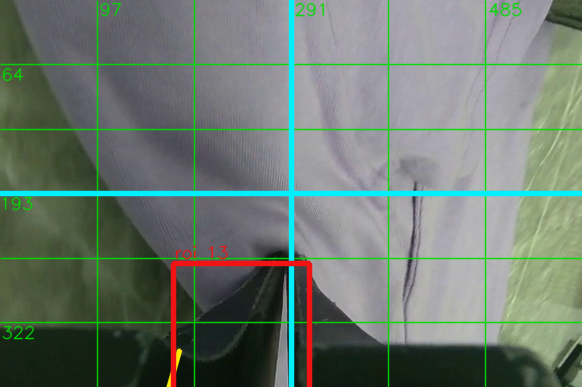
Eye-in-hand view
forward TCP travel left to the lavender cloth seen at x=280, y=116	22 millimeters
